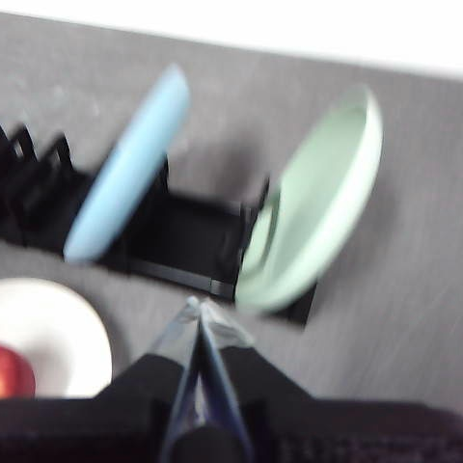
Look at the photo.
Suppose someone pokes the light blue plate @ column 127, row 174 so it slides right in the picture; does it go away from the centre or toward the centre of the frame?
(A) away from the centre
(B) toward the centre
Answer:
B
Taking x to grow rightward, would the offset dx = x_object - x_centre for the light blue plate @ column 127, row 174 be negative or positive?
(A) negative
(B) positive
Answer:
A
